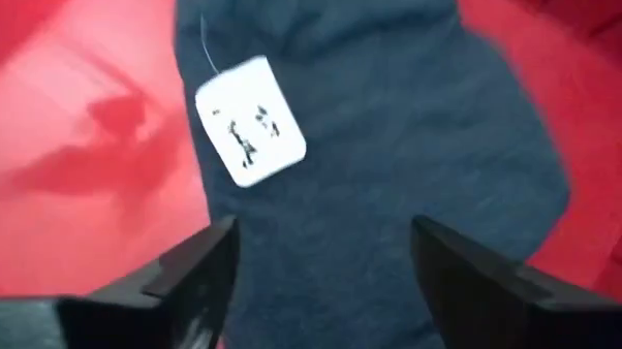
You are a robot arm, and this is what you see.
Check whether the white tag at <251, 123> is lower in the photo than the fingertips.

no

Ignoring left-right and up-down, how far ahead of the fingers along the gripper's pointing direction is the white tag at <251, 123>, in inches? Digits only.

2.0

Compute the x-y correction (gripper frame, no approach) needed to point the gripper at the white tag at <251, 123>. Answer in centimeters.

2.9 to the left; 2.5 up

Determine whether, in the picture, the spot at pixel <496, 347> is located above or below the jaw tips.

below

